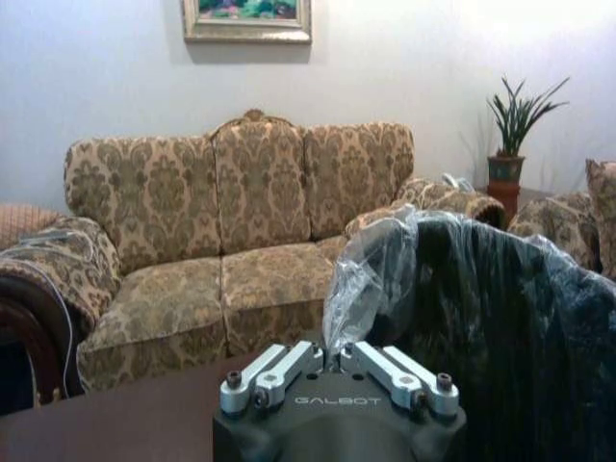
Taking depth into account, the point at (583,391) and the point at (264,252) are 156 centimeters apart.
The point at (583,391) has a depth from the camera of 22 centimeters.
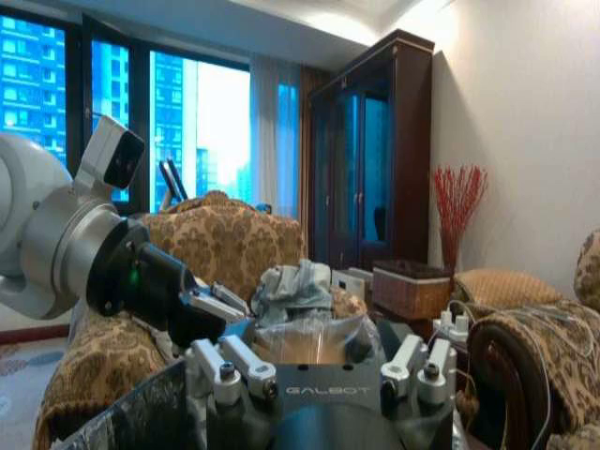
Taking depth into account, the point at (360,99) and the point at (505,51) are 117 centimeters apart.
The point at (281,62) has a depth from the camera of 376 centimeters.
